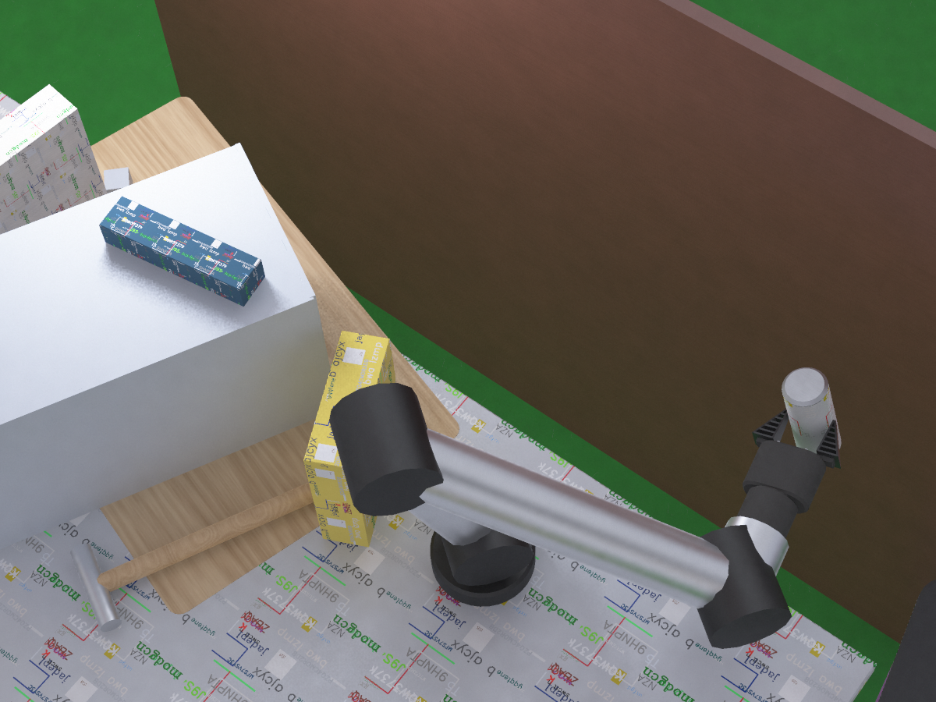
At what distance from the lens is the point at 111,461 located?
2182 mm

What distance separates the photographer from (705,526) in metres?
3.010

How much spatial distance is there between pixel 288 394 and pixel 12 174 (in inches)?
17.05

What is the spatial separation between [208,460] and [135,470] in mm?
100

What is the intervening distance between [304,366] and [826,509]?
0.926 metres

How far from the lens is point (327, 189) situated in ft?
9.930

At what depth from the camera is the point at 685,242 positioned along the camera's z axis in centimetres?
242.4

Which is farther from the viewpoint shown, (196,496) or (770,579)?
(196,496)

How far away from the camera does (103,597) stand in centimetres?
216.9

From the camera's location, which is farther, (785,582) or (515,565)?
(785,582)

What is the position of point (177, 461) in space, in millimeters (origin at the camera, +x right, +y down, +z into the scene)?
(-359, 136, 2249)

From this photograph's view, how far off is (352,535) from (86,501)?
333 mm

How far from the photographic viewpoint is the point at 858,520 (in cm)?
268.2

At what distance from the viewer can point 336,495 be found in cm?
210.8

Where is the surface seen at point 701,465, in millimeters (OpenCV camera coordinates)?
(370, 181, 2882)

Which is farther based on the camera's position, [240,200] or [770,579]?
[240,200]

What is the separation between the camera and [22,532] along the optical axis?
2.225m

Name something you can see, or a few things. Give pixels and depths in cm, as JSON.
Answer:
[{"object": "box", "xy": [182, 250], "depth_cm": 208.6}, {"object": "can", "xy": [809, 406], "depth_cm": 206.4}]
